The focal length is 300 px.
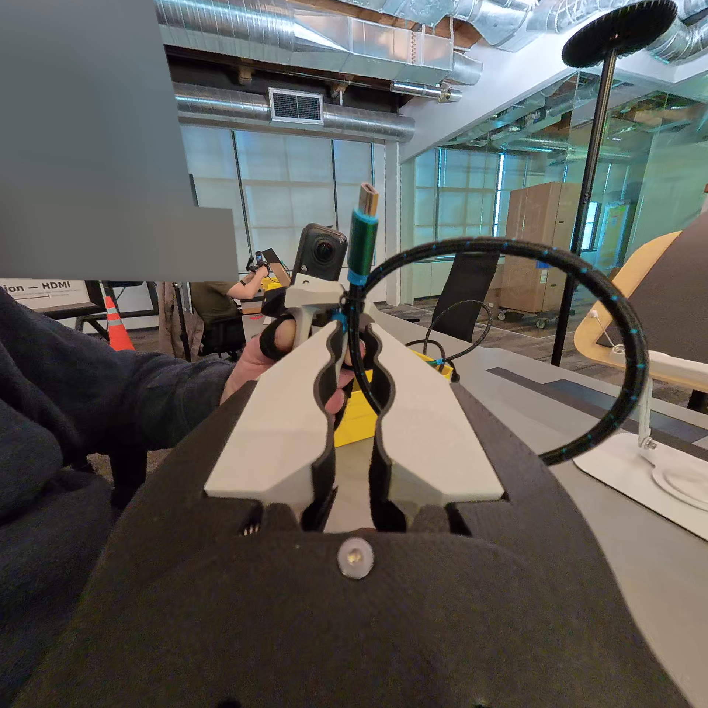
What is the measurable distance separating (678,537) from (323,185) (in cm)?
563.6

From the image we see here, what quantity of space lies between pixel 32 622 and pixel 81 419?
0.694ft

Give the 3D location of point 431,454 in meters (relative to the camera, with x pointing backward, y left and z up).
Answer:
(-0.072, -0.019, -0.024)

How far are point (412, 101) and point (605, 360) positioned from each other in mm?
5575

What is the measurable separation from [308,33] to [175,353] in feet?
9.535

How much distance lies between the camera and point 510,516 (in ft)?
0.196

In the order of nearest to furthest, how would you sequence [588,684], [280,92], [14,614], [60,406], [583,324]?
[588,684]
[14,614]
[60,406]
[583,324]
[280,92]

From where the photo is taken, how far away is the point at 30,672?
144 mm

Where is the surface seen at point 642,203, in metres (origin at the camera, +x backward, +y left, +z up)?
(-4.043, -3.923, 2.051)

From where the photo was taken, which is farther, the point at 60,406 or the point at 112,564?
the point at 60,406

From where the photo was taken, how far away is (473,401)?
88 millimetres

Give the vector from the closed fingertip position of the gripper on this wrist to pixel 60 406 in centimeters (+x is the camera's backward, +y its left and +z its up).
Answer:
(-14.5, 29.5, -6.8)

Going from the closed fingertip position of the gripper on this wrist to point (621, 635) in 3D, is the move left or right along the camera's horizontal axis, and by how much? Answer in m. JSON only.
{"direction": "right", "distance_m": 0.040}

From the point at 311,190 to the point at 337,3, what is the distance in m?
2.298

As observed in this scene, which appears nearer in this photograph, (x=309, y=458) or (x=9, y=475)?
(x=309, y=458)

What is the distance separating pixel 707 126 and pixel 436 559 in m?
5.845

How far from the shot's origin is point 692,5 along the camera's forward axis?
223.1 centimetres

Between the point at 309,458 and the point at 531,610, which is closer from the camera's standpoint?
the point at 531,610

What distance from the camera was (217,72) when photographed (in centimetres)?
374.3

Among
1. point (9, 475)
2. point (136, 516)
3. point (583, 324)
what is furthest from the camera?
point (583, 324)

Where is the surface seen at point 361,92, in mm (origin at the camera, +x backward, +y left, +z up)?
(-4415, -118, 3889)

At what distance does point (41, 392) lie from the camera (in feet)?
0.875

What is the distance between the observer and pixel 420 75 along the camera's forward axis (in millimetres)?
3157

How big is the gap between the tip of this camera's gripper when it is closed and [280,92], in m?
4.833

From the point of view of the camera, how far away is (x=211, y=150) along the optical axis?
4.291m

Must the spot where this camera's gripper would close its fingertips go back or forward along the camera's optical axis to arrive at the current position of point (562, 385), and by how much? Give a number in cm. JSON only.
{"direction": "forward", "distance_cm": 53.7}

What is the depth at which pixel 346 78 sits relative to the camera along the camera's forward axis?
367.3 centimetres
